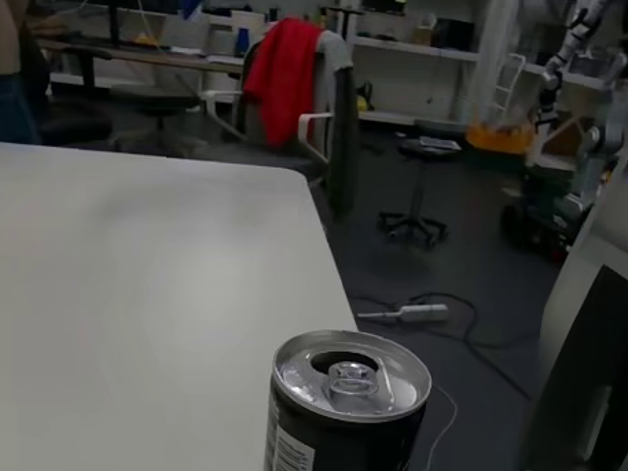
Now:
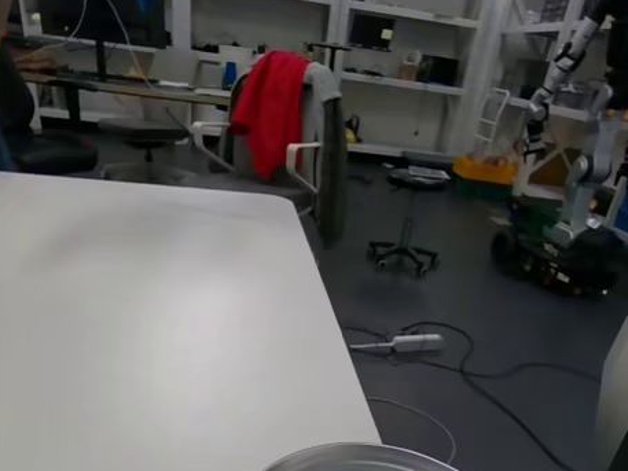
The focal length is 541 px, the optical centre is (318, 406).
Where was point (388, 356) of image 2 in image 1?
[394, 325]
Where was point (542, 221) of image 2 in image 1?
[552, 193]
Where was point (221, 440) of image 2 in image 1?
[249, 366]
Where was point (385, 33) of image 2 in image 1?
out of view
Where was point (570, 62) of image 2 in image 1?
[586, 29]
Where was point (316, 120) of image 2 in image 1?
[328, 89]
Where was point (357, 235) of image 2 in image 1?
[368, 205]
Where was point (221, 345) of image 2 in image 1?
[246, 298]
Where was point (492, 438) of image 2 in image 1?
[492, 404]
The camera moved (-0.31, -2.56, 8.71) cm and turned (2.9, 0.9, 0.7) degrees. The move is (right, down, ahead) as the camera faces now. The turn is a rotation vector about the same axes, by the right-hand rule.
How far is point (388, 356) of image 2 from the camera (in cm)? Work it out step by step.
Same point in image 1: (394, 325)
Lens distortion: small
Corrected for the turn = (394, 325) rotated by (-2.9, -0.9, -0.7) degrees = (384, 352)
Disparity in x = 384 - 388 = -4 px, too small to triangulate
Estimated depth ≈ 216.6 cm
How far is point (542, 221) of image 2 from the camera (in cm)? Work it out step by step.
Same point in image 1: (552, 193)
Lens distortion: small
Corrected for the turn = (552, 193) rotated by (-2.9, -0.9, -0.7) degrees = (535, 223)
Disparity in x = 535 - 542 = -7 px, too small to triangulate
Estimated depth ≈ 348.3 cm
